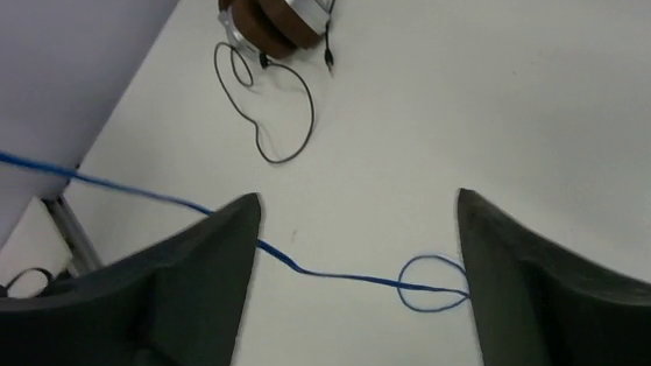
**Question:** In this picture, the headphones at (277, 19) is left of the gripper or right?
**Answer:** Left.

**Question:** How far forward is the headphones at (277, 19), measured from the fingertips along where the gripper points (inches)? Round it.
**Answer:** 12 in.

